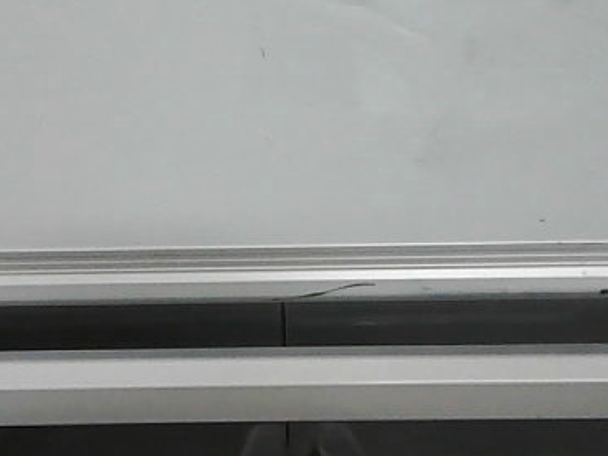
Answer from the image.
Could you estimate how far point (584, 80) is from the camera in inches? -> 9.3 inches, roughly.
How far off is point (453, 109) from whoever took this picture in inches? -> Its depth is about 9.5 inches.
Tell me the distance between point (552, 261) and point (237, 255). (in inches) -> Just about 4.1 inches.
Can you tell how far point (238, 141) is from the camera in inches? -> Depth: 9.8 inches.
